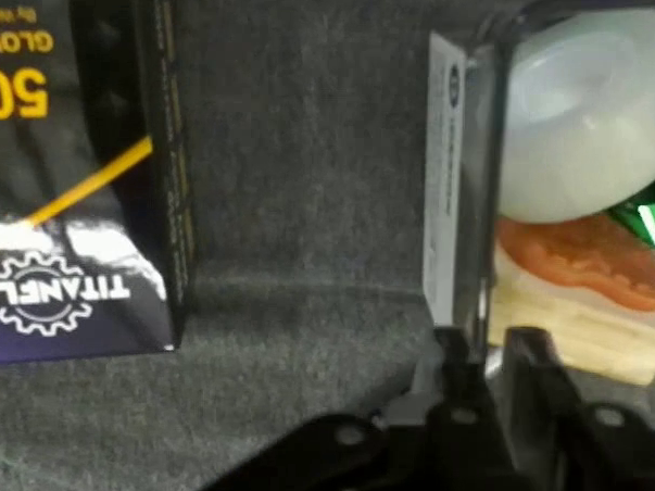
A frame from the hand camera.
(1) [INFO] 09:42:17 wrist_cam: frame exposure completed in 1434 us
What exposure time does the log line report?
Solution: 1434 us
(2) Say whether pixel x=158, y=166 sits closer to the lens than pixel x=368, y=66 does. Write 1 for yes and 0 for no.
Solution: 1
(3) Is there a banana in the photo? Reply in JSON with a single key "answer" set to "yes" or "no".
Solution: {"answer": "no"}
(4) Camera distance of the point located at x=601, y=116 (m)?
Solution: It's roughly 0.192 meters from the lens.
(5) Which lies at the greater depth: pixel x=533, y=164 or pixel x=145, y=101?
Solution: Pixel x=533, y=164 is deeper.
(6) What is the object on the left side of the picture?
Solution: a black box with yellow and white printing
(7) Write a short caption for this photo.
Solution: Gripper beside a clear container and a printed box
